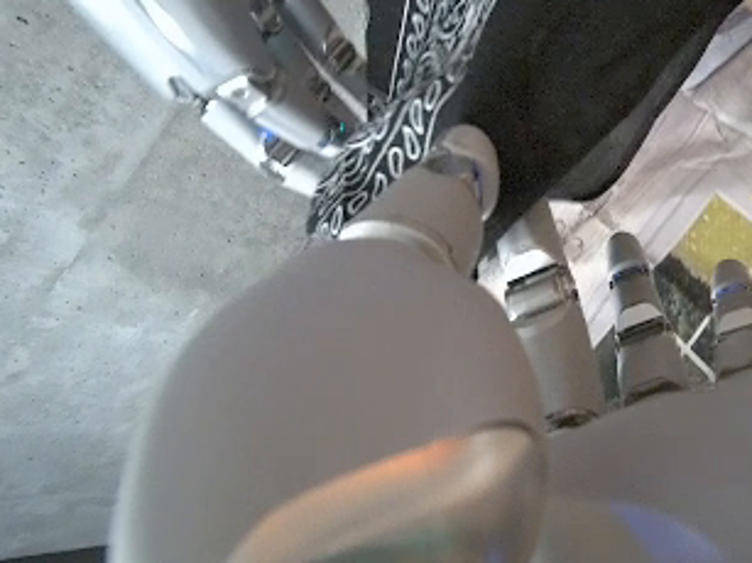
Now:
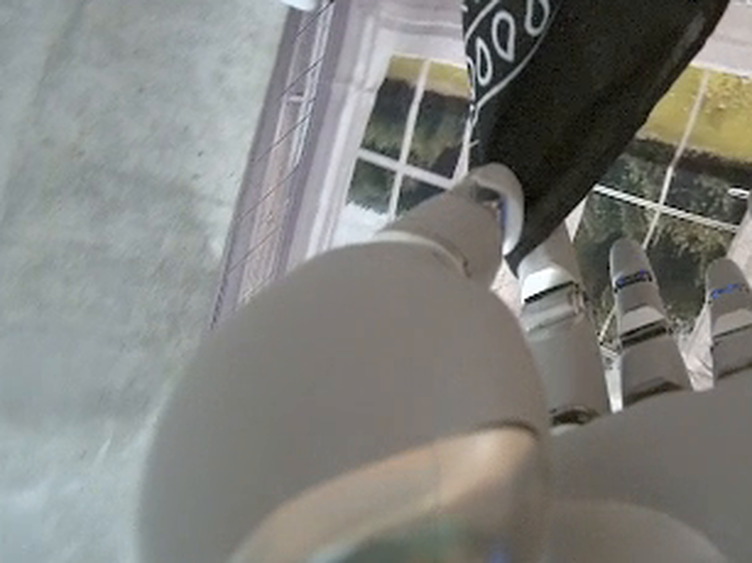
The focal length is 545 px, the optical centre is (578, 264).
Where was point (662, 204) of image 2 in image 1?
[689, 347]
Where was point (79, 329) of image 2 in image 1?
[202, 217]
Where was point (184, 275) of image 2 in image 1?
[293, 199]
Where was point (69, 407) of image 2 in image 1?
[177, 275]
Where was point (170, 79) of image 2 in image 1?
hidden
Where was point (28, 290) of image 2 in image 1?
[174, 175]
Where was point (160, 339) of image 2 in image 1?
[260, 243]
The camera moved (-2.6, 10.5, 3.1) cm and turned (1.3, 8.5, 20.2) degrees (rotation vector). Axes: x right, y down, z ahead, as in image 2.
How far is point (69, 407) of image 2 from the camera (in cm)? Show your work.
In image 1: (177, 275)
Lens distortion: small, but non-square pixels can throw off triangulation
Depth: about 79.0 cm
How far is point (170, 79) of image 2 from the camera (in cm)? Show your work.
In image 1: hidden, so can't triangulate
Depth: about 75.9 cm
